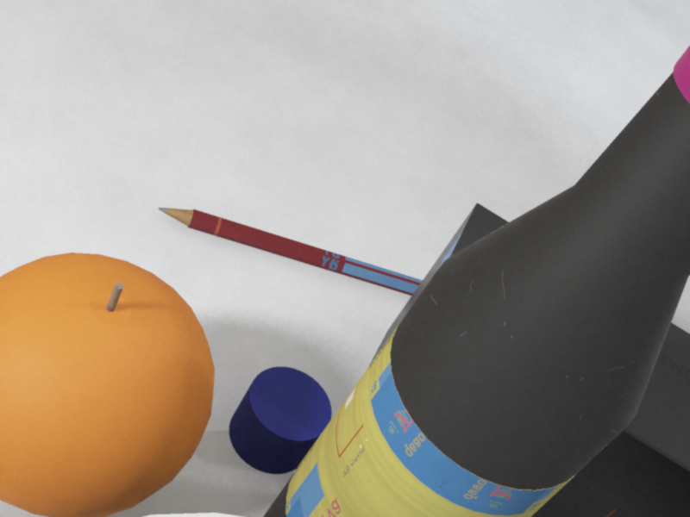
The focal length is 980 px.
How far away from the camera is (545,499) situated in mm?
252

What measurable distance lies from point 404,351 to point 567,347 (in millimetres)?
45

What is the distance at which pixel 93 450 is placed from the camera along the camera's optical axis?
0.266 meters

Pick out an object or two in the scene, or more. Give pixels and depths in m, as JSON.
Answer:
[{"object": "pencil", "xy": [294, 250], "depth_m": 0.428}]

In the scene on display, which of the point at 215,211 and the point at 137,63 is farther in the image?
the point at 137,63

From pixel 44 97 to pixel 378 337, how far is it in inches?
7.20

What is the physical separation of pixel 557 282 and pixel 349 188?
27.8 centimetres

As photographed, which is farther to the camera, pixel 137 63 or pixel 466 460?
pixel 137 63

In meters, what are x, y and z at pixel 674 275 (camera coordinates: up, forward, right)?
(-0.004, 0.208, 0.070)

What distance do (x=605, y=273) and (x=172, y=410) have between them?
0.132m

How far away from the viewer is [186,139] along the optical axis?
0.459 m

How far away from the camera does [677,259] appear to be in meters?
0.204

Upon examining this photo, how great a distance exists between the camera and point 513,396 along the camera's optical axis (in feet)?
0.724

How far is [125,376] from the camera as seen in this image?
27.0 centimetres

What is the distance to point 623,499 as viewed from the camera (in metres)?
0.338

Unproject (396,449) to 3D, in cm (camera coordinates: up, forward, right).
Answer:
(-4.8, 24.7, 1.3)

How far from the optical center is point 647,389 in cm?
33.9

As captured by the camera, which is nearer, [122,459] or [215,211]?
[122,459]
